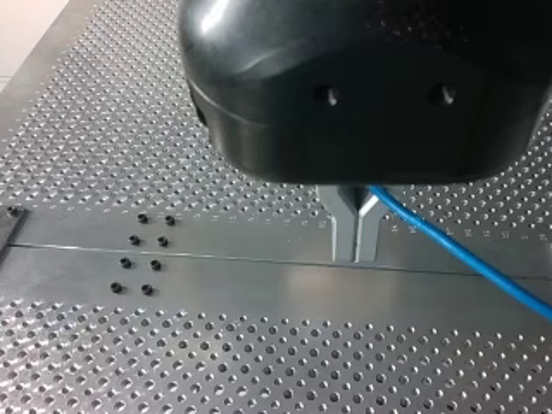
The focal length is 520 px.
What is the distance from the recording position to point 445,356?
1.520 feet

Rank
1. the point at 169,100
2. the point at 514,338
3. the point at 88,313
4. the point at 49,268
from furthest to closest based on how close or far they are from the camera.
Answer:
the point at 169,100 → the point at 49,268 → the point at 88,313 → the point at 514,338

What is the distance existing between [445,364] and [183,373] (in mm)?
235

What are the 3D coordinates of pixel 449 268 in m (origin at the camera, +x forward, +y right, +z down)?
(0.528, 0.179, 0.063)

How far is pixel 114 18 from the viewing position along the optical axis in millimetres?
883

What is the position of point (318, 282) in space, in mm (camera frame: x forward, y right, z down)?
(523, 42, 76)

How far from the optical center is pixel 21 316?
51.1 cm

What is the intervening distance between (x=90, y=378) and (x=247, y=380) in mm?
136

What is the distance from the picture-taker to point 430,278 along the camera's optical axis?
0.521 m

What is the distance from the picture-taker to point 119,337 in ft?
1.615

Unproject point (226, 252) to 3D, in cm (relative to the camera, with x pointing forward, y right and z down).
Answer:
(55.3, -5.1, 4.8)

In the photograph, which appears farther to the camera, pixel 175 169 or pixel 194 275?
pixel 175 169

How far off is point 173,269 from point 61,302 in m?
0.107

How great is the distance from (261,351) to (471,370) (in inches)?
7.47

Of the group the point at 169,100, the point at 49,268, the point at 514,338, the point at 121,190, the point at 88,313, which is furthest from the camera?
the point at 169,100

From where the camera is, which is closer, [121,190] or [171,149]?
[121,190]

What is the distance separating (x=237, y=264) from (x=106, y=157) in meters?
0.235

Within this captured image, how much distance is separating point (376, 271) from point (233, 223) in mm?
165

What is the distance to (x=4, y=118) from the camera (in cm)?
71.7

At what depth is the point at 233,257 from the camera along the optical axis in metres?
0.547

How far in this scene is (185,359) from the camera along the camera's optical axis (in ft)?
1.555

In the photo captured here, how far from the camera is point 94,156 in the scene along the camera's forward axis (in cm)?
66.1

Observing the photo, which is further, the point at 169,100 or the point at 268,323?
the point at 169,100
